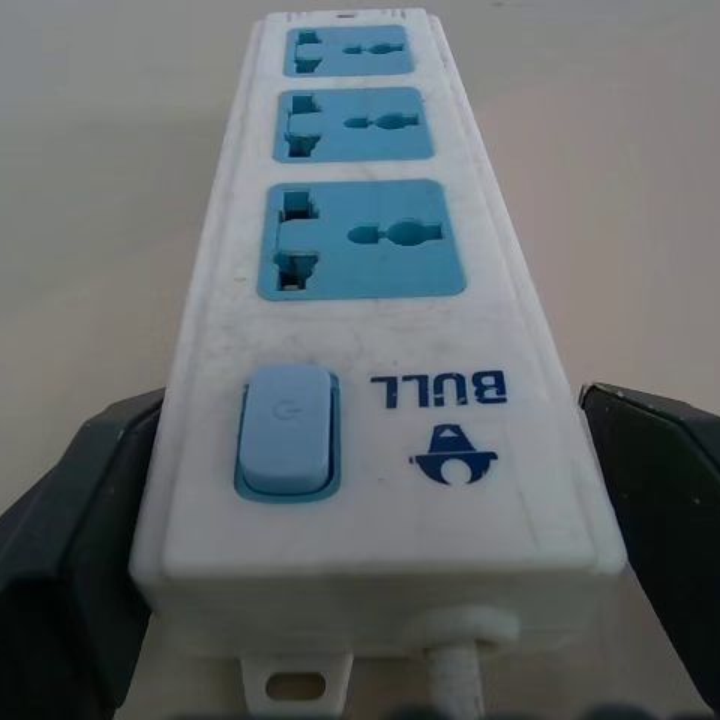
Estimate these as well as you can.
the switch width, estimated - 0.01 meters.
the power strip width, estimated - 0.05 meters.
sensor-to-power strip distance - 0.07 meters.
